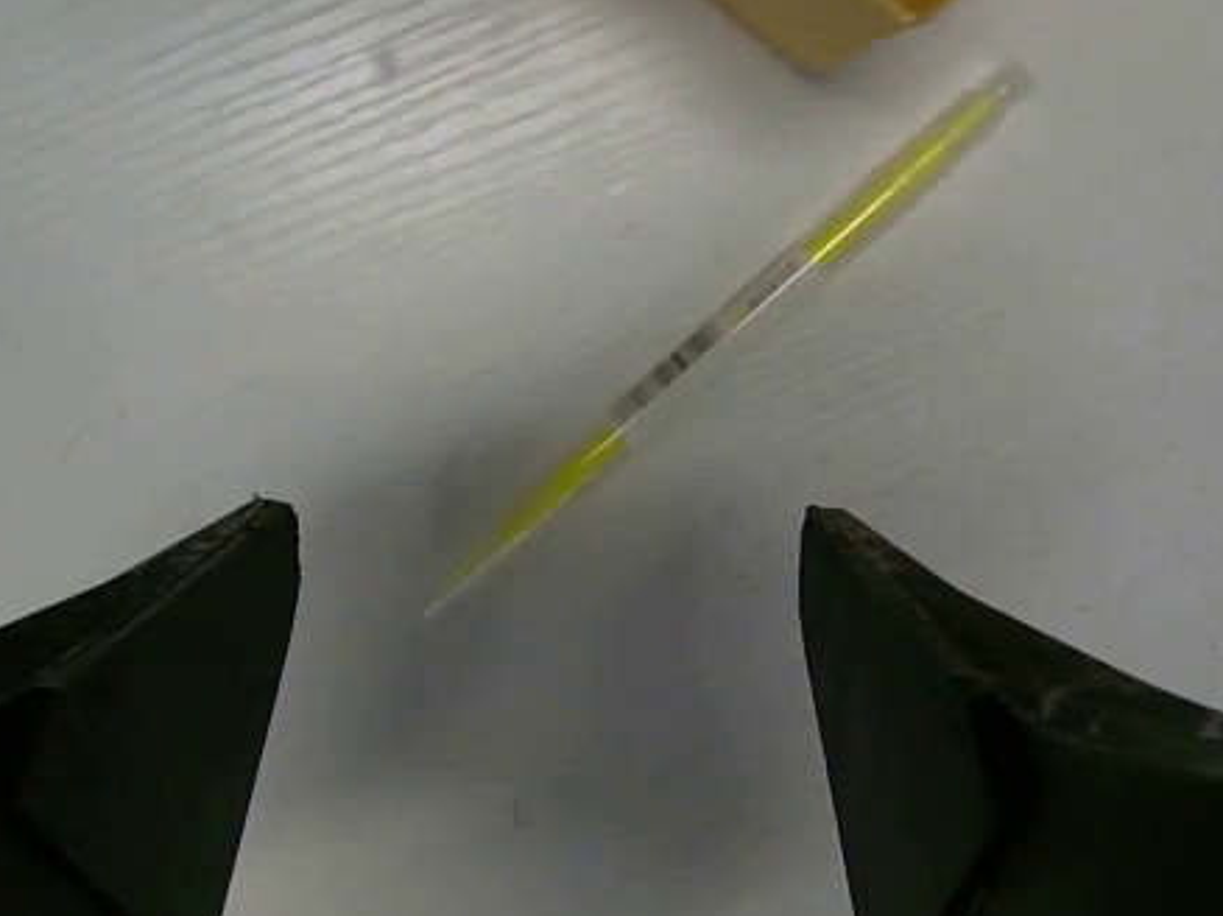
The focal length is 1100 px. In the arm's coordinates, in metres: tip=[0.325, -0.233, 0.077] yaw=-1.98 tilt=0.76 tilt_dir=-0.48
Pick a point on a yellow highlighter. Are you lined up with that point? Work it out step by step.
Yellow highlighter: pixel (892, 188)
Spot straight below the gripper: (534, 450)
Gap right in the image ≈ 0.068 m
Gap up in the image ≈ 0.051 m
Image right, in the arm's axes = (cos(yaw), sin(yaw)) = (cos(-1.98), sin(-1.98)) = (-0.398, -0.917)
Image up, in the arm's axes = (-sin(yaw), cos(yaw)) = (0.917, -0.398)
Move = gap right * image right + gap up * image up = 0.068 * (-0.398, -0.917) + 0.051 * (0.917, -0.398) = (0.020, -0.083) m
Target = tip + move = (0.325, -0.233) + (0.020, -0.083) = (0.345, -0.316) m
Length of the move = sqrt(0.020^2 + (-0.083)^2) = 0.085 m
Lined up (within 0.02 m)? 0.085 >= 0.02, so no
